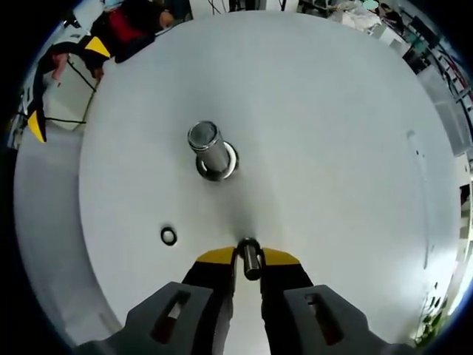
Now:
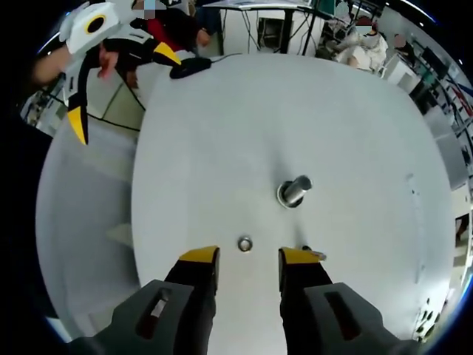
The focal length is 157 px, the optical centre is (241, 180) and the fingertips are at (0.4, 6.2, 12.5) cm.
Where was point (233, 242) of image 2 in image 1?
[156, 232]
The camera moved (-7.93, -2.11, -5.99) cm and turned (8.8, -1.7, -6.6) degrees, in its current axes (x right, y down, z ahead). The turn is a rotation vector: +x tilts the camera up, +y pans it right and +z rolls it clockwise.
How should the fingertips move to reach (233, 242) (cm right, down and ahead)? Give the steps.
In image 1: (156, 232)
Lens distortion: too large to triangulate
Estimated depth ≈ 18.9 cm
Right of the camera ≈ -1.1 cm
Down from the camera ≈ 7.8 cm
Offset = (right, down, depth) − fingertips = (-1.1, 7.8, 18.9) − (0.4, 6.2, 12.5) = (-1.5, 1.6, 6.4) cm
Between the fingers? no
